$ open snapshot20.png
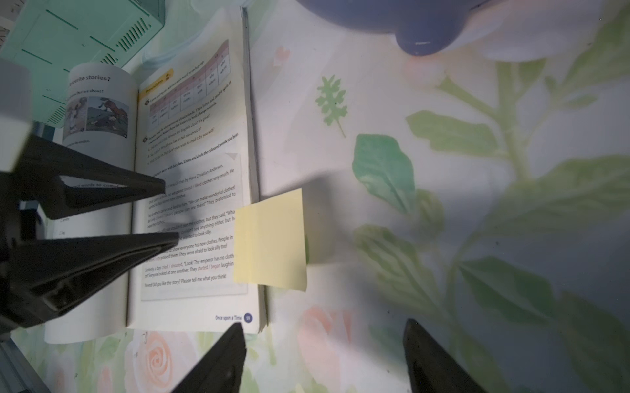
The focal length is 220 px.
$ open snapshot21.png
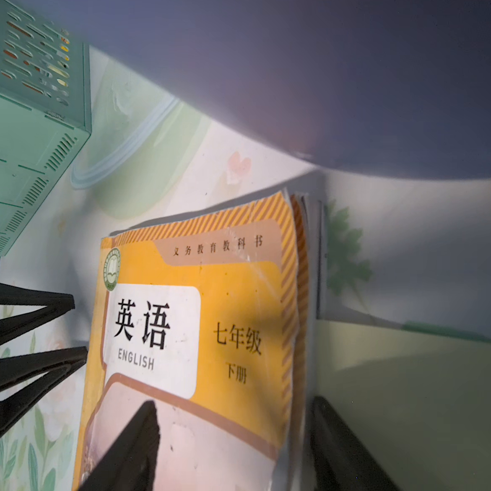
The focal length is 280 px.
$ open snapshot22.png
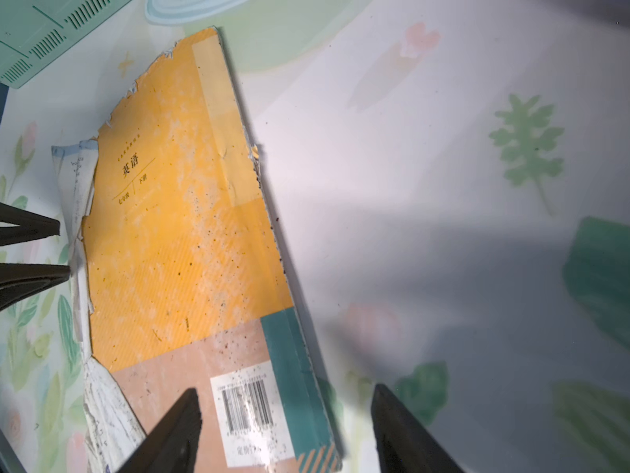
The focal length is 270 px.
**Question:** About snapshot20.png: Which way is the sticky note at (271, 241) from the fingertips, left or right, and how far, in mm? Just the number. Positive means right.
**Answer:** -29

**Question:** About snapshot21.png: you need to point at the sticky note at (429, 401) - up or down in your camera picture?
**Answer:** up

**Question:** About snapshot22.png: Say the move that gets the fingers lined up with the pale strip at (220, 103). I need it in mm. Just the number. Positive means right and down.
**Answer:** (-39, -86)

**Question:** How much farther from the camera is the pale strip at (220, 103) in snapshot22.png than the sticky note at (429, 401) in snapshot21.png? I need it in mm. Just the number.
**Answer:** 92

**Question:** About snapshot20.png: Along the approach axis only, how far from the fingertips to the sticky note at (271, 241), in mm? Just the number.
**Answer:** 51

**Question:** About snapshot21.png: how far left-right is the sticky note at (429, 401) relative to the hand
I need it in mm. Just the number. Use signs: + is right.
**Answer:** 61

